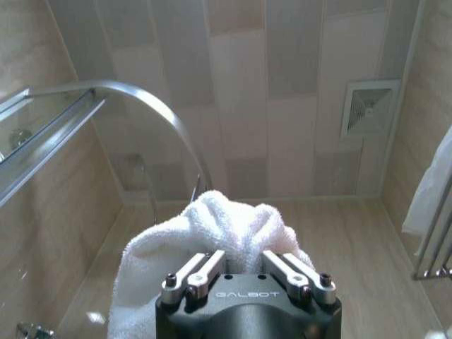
The true width of the square vent grille is 0.3 m.
